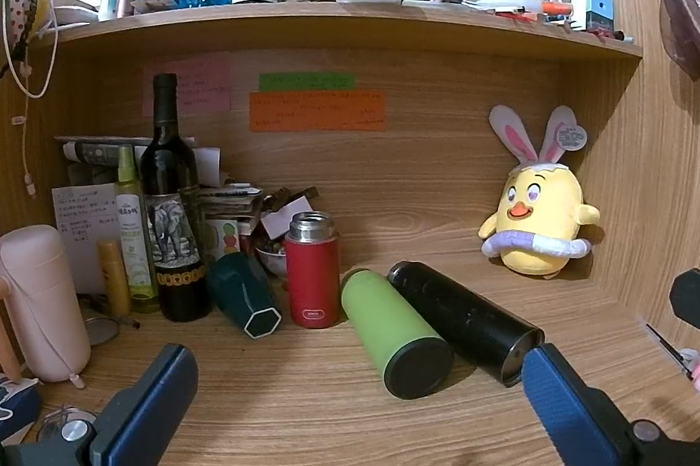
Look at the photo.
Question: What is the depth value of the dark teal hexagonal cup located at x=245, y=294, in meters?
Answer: 0.416 m

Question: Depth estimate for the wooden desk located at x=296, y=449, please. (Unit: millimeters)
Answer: 274 mm

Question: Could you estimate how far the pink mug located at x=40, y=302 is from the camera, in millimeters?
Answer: 270 mm

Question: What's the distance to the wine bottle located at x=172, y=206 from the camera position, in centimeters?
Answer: 40.0 cm

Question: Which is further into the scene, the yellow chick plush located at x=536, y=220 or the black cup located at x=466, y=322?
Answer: the yellow chick plush

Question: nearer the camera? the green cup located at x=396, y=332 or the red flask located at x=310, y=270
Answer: the green cup

